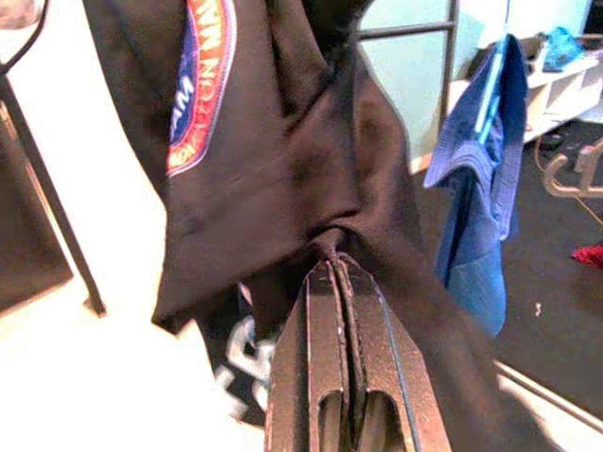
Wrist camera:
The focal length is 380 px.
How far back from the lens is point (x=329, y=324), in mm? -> 78 millimeters
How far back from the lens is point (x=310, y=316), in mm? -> 80 millimeters
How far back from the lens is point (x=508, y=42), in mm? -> 490 millimeters
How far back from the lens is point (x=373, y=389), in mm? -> 68 millimeters
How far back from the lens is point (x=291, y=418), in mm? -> 64 millimeters
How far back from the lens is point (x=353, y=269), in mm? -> 91 millimeters
